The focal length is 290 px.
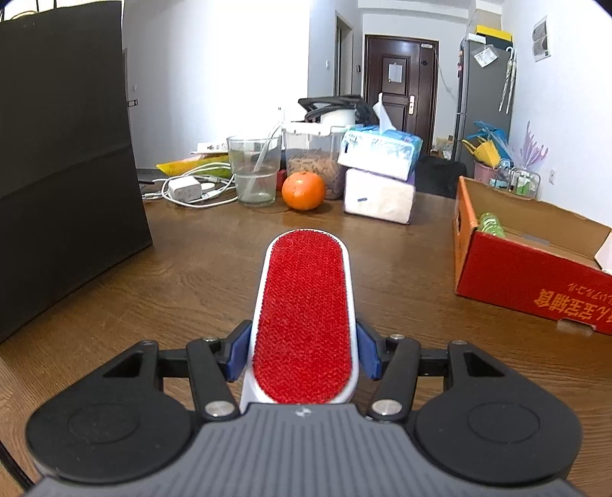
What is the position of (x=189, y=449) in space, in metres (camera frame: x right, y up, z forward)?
(-0.023, -0.038, 0.043)

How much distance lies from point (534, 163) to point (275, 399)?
2.37 meters

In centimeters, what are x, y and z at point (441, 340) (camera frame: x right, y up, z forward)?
(11.0, -6.9, 20.5)

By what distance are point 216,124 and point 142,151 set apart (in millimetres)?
1558

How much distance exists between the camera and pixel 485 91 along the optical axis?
2.06 metres

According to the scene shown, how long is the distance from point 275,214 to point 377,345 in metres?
0.33

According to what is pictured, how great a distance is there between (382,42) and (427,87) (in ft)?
3.34

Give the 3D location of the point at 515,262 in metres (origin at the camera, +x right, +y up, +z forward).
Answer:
(0.190, -0.007, 0.207)

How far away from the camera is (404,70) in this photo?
3.61m

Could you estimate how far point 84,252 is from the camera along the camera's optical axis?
0.25 meters

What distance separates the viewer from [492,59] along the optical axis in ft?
6.03

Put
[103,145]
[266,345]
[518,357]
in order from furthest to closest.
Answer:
[103,145]
[518,357]
[266,345]

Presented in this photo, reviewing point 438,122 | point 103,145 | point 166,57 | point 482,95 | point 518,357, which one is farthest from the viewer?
point 438,122

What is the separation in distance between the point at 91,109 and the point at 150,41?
13.200ft

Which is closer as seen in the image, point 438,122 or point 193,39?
point 193,39

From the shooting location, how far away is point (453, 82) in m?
3.36

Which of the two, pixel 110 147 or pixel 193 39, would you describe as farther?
pixel 193 39

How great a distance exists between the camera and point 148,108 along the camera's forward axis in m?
3.10

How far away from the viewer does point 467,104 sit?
2226 mm

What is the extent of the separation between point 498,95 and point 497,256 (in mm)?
2960

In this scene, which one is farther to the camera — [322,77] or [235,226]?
[322,77]

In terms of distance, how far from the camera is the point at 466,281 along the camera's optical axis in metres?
0.24

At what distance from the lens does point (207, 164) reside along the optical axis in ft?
1.76
